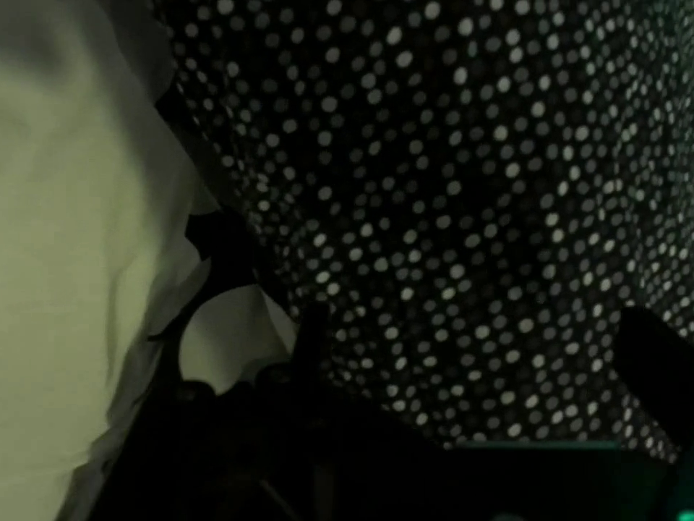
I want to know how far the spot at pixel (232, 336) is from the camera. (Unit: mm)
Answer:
364
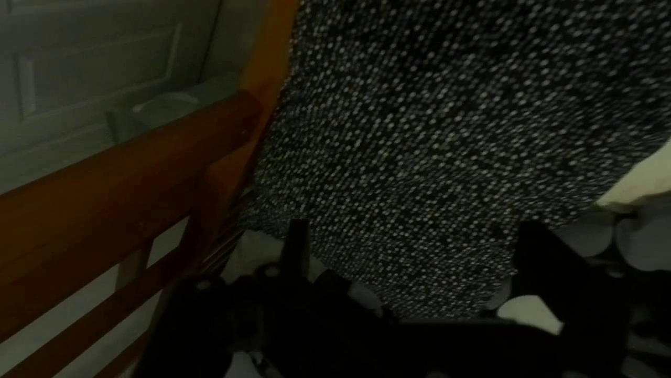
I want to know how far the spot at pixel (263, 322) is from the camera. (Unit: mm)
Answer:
115
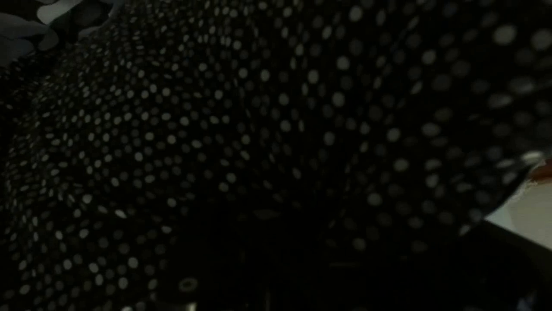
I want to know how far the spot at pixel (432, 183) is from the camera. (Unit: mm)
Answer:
78
